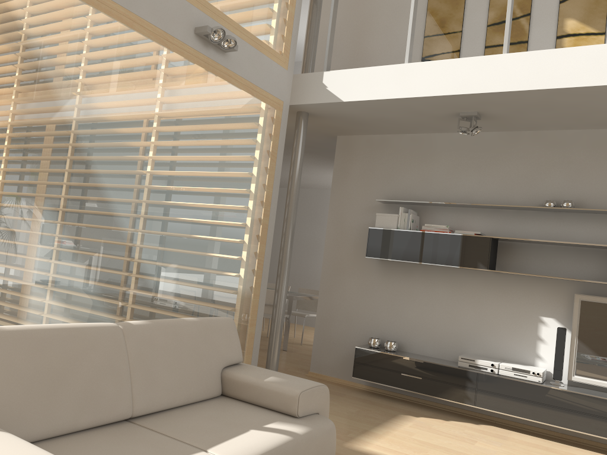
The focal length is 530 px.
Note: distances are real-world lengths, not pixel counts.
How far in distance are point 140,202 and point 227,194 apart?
2.98 feet

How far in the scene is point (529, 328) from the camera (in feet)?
15.5

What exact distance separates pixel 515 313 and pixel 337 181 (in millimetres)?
2305

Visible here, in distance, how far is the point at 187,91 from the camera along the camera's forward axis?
386cm

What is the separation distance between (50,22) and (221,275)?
221 centimetres

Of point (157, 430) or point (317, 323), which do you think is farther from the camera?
point (317, 323)

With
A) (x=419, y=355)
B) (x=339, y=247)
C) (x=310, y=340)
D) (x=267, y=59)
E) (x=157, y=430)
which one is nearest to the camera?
(x=157, y=430)

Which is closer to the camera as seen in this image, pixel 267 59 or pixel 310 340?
pixel 267 59

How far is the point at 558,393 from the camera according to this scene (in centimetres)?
428

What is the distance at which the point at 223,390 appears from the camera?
117 inches

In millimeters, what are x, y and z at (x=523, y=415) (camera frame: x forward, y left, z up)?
(4393, -1840, -1573)

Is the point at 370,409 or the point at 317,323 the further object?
the point at 317,323

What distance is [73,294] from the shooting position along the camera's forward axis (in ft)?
10.4

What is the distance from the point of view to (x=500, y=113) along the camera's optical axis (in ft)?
14.8

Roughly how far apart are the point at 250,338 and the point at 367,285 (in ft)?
4.86

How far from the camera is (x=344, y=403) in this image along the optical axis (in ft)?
15.8

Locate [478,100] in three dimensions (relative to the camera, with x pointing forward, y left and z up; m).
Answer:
(4.26, -1.41, 1.03)

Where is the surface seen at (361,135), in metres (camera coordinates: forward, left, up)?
(5.81, -0.65, 1.02)

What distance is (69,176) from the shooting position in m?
3.09

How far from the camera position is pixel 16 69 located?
278 centimetres

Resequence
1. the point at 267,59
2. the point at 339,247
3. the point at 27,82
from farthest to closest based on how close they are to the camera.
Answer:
1. the point at 339,247
2. the point at 267,59
3. the point at 27,82

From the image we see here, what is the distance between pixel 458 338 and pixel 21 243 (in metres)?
3.84

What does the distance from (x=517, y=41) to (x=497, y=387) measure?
3244mm
